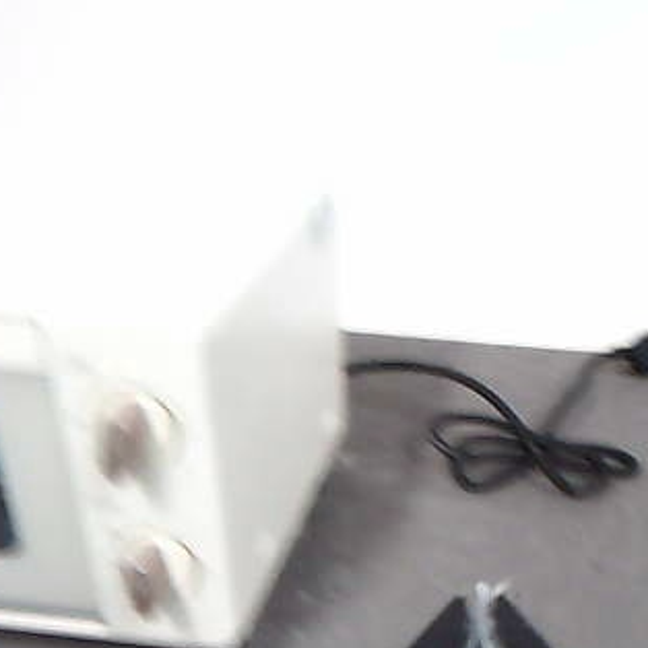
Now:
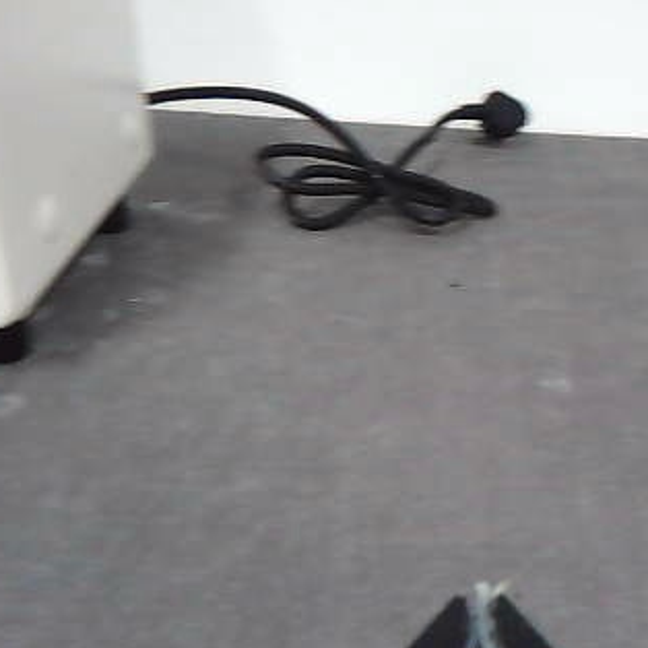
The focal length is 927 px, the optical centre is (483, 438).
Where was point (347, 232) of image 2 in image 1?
[504, 495]
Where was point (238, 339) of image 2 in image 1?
[408, 634]
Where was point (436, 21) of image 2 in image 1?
[593, 269]
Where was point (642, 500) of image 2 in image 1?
out of view
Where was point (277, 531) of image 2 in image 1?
out of view
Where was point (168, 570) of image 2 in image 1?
out of view
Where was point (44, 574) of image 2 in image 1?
out of view
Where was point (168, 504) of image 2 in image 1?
out of view
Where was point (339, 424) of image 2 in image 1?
out of view
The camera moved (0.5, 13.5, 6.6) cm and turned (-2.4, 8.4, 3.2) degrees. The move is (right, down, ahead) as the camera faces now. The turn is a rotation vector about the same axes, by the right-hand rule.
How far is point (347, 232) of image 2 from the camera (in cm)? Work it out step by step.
In image 1: (504, 495)
Lens distortion: small
With the camera's turn undone = (504, 495) rotated by (2.4, -8.4, -3.2) degrees = (370, 459)
Disparity in y = 459 − 232 = 227 px
Pixels from centre = 459 − 438 = 21 px
Depth = (focal length × move down − pixels from centre × move ahead) / disparity = (927 × 13.5 − 21 × 6.6) / 227 = (12514.5 − 138.6) / 227 = 12375.9 / 227 = 54.5 cm
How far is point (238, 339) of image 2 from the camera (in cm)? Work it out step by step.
In image 1: (408, 634)
Lens distortion: small
With the camera's turn undone = (408, 634) rotated by (2.4, -8.4, -3.2) degrees = (280, 605)
Disparity in y = 605 − 339 = 266 px
Pixels from centre = 605 − 438 = 167 px
Depth = (focal length × move down − pixels from centre × move ahead) / disparity = (927 × 13.5 − 167 × 6.6) / 266 = (12514.5 − 1102.2) / 266 = 11412.3 / 266 = 42.9 cm
